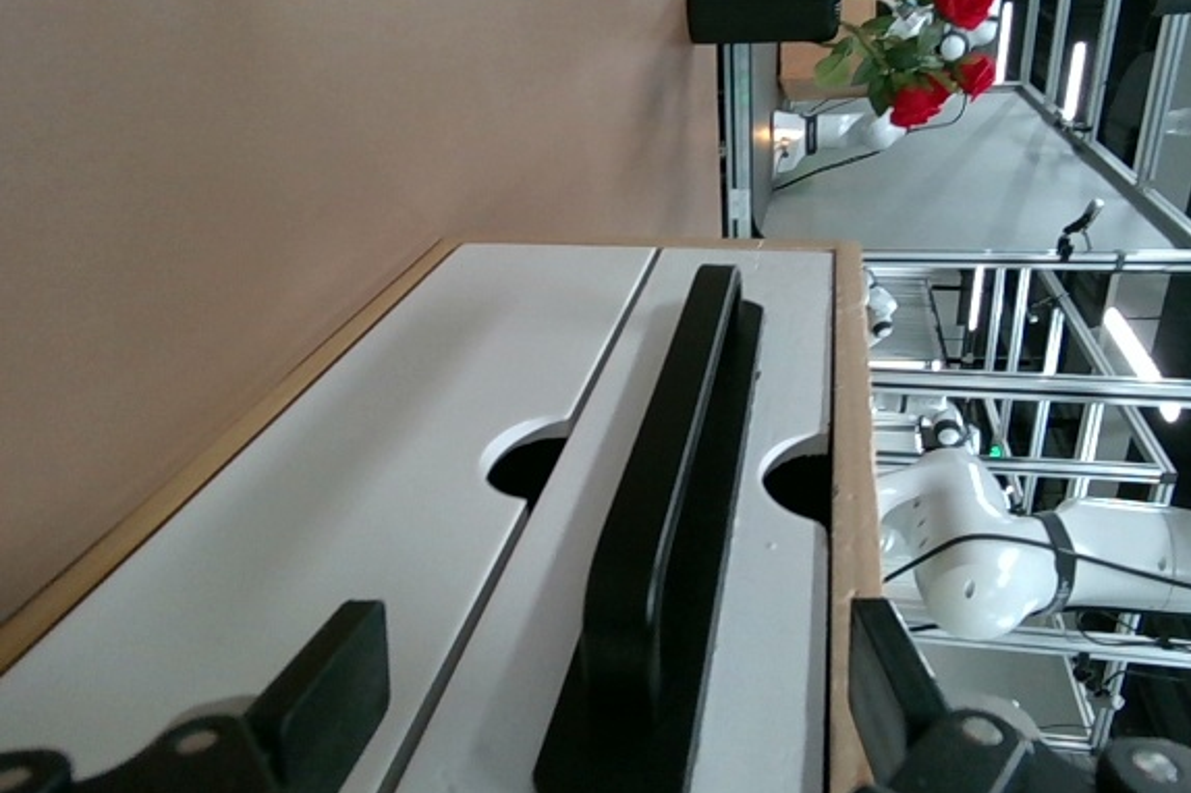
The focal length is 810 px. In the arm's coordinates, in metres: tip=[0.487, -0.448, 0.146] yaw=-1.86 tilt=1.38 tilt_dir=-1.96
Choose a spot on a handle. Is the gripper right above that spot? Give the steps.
Handle: at (667, 532)
Where the gripper would land: (18, 561)
Offset right in the image: about 0.008 m
Offset up in the image: about 0.016 m
Image right, in the arm's axes = (cos(yaw), sin(yaw)) = (cos(-1.86), sin(-1.86)) = (-0.285, -0.958)
Image up, in the arm's axes = (-sin(yaw), cos(yaw)) = (0.958, -0.285)
Move = offset right * image right + offset up * image up = 0.008 * (-0.285, -0.958) + 0.016 * (0.958, -0.285) = (0.013, -0.012) m
New position = tip + move = (0.487, -0.448) + (0.013, -0.012) = (0.500, -0.460) m
Length of the move = sqrt(0.013^2 + (-0.012)^2) = 0.018 m
Lined up (within 0.02 m)? 0.018 < 0.02, so yes
